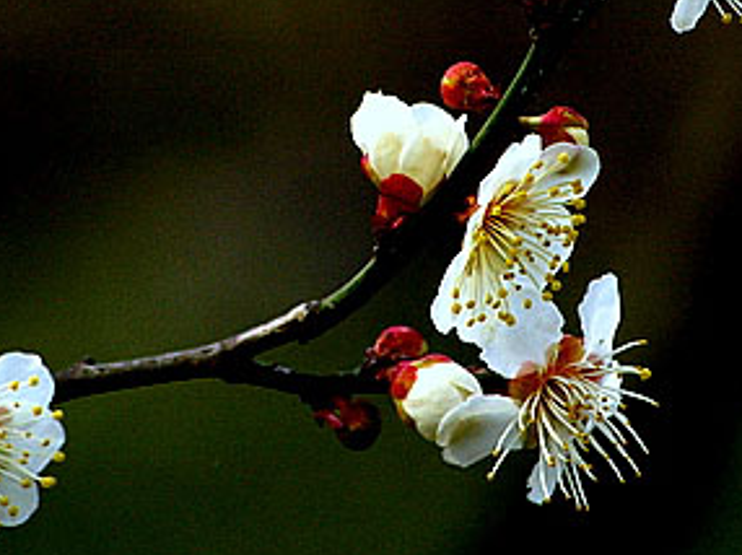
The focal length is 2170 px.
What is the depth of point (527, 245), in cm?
25.6
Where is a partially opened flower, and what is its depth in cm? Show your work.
Position in the image: (553, 400)
Opposite edges: (494, 473), (621, 302)
Apparent span = sqrt((621 - 494)^2 + (473 - 302)^2) = 213 px
True span ≈ 2.5 cm
Distance from the camera = focal length * true span / apparent span = 2170 * 2.5 / 213 = 25.5 cm
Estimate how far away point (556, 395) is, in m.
0.26
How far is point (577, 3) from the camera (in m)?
0.23
